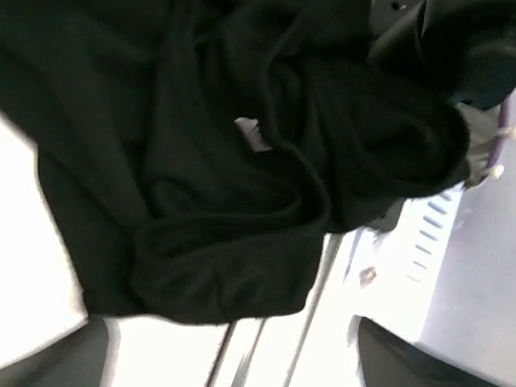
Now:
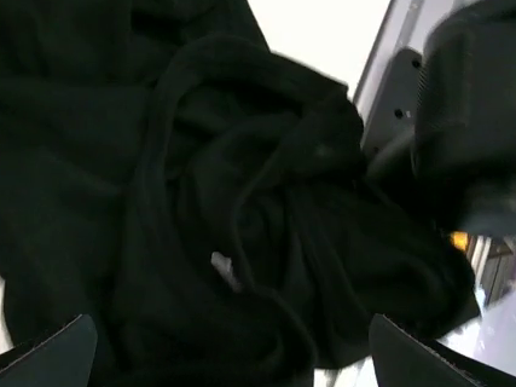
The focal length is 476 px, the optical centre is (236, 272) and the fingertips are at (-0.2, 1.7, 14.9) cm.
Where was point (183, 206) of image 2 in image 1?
[210, 70]
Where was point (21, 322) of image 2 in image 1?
[57, 184]
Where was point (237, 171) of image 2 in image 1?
[260, 37]
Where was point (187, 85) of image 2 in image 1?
out of view
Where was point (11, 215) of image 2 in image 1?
[49, 76]
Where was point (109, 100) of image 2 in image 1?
out of view
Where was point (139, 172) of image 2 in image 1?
[168, 37]
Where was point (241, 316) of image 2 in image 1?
[261, 173]
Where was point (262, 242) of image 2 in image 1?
[281, 108]
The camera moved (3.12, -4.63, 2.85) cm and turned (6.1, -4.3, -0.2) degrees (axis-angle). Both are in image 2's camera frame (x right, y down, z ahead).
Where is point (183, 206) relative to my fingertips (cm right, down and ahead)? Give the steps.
In image 1: (210, 70)
Lens distortion: small
Without the rotation = (210, 70) rotated by (-6.1, 4.3, 0.2) degrees = (247, 128)
Disparity in y = 128 - 206 = -78 px
Pixels from centre = 128 - 272 = -144 px
Depth = (focal length * move down - pixels from centre * move ahead) / disparity = (476 * (-4.63) - (-144) * 2.85) / (-78) = (-2203.88 - (-410.4)) / (-78) = -1793.48 / (-78) = 23.0 cm
Right of the camera = (x - centre x) * depth / focal length = (183 - 236) * 23.0 / 476 = -2.6 cm
Down from the camera = (y - centre y) * depth / focal length = (206 - 272) * 23.0 / 476 = -3.2 cm
Offset = (right, down, depth) - fingertips = (-2.6, -3.2, 23.0) - (-0.2, 1.7, 14.9) = (-2.4, -4.9, 8.1) cm
Between the fingers? no
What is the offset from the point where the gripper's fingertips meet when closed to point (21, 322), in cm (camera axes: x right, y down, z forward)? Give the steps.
In image 1: (57, 184)
Lens distortion: small
Without the rotation = (57, 184) rotated by (-6.1, 4.3, 0.2) degrees = (99, 237)
Disparity in y = 237 - 322 = -85 px
Pixels from centre = 237 - 272 = -35 px
Depth = (focal length * move down - pixels from centre * move ahead) / disparity = (476 * (-4.63) - (-35) * 2.85) / (-85) = (-2203.88 - (-99.75)) / (-85) = -2104.13 / (-85) = 24.8 cm
Right of the camera = (x - centre x) * depth / focal length = (21 - 236) * 24.8 / 476 = -11.2 cm
Down from the camera = (y - centre y) * depth / focal length = (322 - 272) * 24.8 / 476 = 2.6 cm
Offset = (right, down, depth) - fingertips = (-11.2, 2.6, 24.8) - (-0.2, 1.7, 14.9) = (-11.0, 0.9, 9.9) cm
Between the fingers? no
